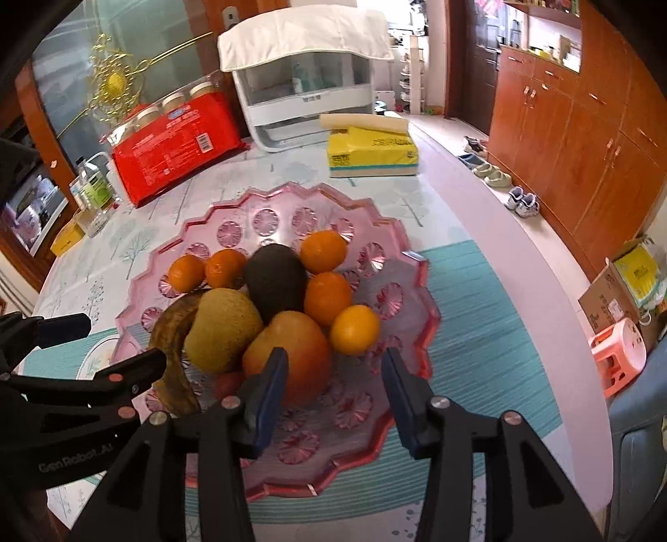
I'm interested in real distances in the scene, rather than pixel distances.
Straight-line distance, the spot at pixel (455, 360) to the spot at pixel (433, 121): 2994 mm.
In the real scene, the spot at pixel (337, 432) and the spot at pixel (228, 312) are separated by 111 mm, point to point.
The camera depth at the spot at pixel (480, 165) is 1591 mm.
A straight line from the spot at pixel (462, 200) to the spot at pixel (350, 489) would be 361 mm long.
